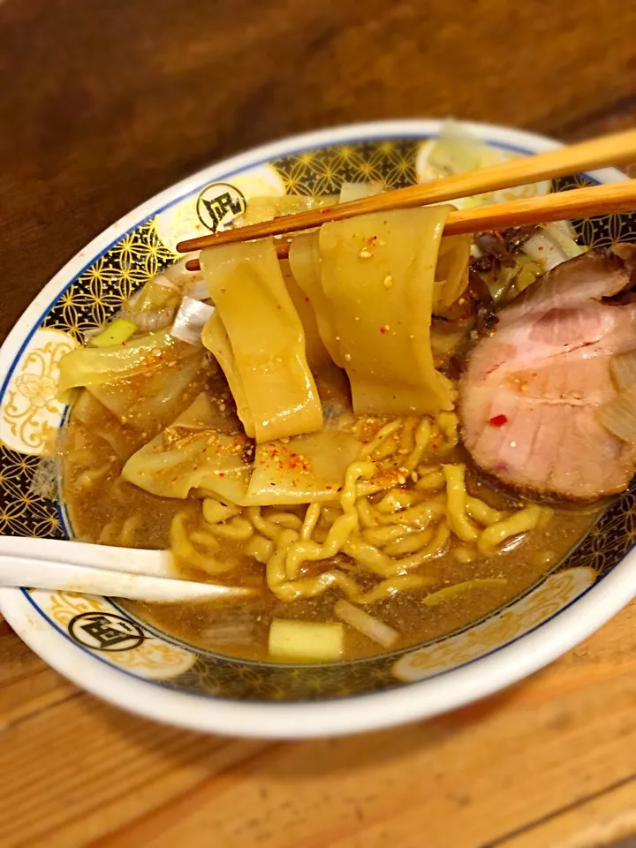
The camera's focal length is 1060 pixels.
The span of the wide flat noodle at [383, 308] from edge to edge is 34 mm.
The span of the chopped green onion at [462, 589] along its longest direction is 24 mm.
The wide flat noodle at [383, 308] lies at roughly 314 mm from the camera.
